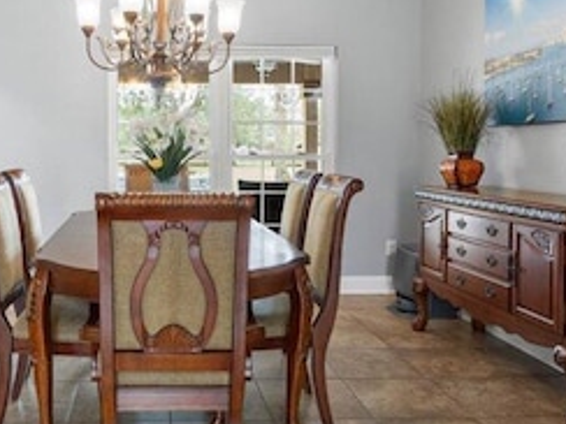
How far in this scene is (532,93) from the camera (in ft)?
11.9

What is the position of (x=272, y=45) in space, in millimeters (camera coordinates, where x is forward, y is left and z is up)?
(4679, 108, 1287)

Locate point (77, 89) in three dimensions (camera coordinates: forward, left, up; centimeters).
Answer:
(437, 155, 92)

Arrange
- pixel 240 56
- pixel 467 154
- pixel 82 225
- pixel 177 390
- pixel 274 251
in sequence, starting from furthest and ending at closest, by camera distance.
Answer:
pixel 240 56
pixel 467 154
pixel 82 225
pixel 274 251
pixel 177 390

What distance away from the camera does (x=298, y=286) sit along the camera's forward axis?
7.08ft

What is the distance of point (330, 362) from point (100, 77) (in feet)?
8.46

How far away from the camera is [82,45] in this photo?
14.3 ft

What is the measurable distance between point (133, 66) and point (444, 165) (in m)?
1.97

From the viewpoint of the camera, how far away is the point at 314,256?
270 cm

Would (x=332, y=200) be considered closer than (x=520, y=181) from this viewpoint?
Yes

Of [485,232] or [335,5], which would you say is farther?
[335,5]

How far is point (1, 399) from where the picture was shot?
2.30 meters

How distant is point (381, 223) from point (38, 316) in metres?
3.37

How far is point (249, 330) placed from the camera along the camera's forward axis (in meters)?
2.13

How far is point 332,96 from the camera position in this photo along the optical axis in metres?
4.81

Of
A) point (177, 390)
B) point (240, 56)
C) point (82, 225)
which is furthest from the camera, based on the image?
point (240, 56)

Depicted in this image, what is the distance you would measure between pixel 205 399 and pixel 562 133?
2479 millimetres

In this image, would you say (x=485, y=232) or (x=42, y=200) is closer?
(x=485, y=232)

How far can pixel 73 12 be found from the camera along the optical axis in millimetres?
4257

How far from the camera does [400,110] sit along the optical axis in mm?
4949

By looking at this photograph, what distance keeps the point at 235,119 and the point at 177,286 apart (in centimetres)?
310

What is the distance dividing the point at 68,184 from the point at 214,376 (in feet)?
9.87

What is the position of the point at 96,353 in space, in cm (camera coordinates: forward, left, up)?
(210, 65, -48)
